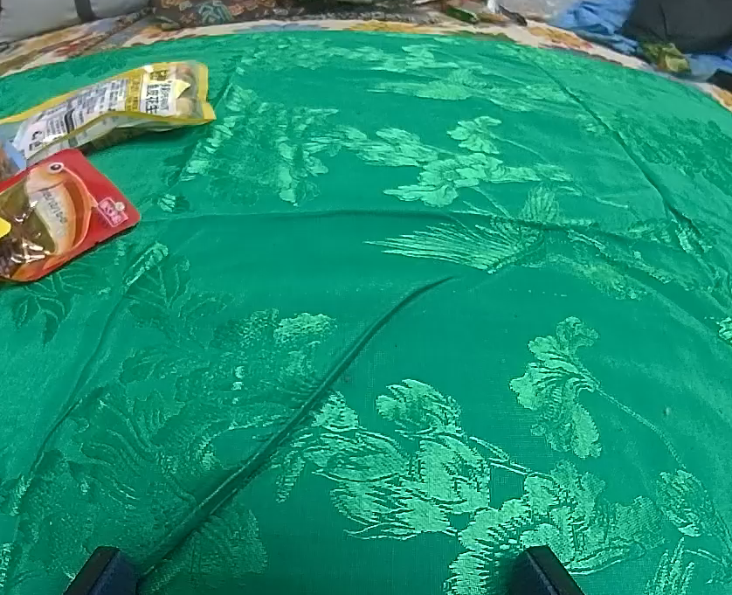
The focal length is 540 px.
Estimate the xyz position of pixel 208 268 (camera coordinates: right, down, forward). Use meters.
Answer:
(-0.057, -0.012, 0.192)

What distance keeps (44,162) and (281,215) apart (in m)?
0.13

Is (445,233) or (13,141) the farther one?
(13,141)

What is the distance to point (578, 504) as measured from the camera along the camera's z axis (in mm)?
126

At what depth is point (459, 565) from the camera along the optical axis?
11.3 centimetres

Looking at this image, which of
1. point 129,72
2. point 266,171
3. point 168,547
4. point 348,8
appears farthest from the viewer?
point 348,8

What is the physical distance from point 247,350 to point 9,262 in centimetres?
12.0

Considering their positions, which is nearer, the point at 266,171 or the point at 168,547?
the point at 168,547

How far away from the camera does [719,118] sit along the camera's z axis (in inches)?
17.00

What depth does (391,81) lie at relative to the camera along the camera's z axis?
36.2 cm

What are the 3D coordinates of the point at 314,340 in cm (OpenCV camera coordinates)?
(-1.6, 1.3, 16.6)

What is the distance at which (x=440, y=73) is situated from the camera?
15.19 inches

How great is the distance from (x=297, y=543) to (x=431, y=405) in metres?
0.05

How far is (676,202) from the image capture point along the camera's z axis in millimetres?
262

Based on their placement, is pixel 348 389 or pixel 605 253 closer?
pixel 348 389

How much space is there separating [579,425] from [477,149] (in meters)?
0.18

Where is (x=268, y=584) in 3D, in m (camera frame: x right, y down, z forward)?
(-0.021, 0.064, 0.107)

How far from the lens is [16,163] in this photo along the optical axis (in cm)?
23.5

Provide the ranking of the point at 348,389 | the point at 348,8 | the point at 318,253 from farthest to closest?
the point at 348,8 > the point at 318,253 > the point at 348,389

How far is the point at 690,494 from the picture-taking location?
129 mm

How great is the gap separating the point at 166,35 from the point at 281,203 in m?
0.78

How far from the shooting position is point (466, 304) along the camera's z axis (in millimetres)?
182

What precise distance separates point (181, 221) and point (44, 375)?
0.09m
